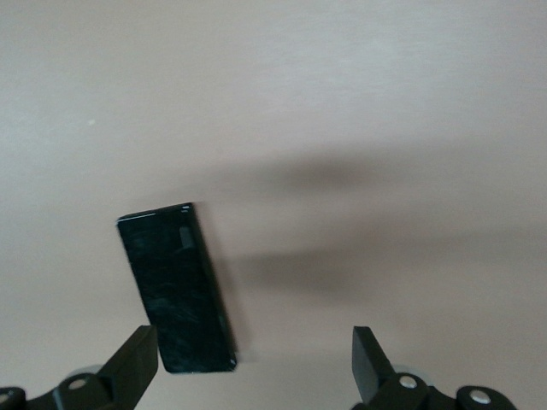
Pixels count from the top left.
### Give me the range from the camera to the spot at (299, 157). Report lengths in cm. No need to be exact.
Its depth is about 25 centimetres.

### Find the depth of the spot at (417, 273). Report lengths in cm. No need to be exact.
Roughly 25 centimetres from the viewpoint.

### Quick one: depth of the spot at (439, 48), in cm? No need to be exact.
I'd estimate 21 centimetres.

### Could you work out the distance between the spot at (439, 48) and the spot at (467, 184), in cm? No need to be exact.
They're about 9 centimetres apart.

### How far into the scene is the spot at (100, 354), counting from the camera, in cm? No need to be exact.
Its depth is about 34 centimetres.

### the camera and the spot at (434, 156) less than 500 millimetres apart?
yes

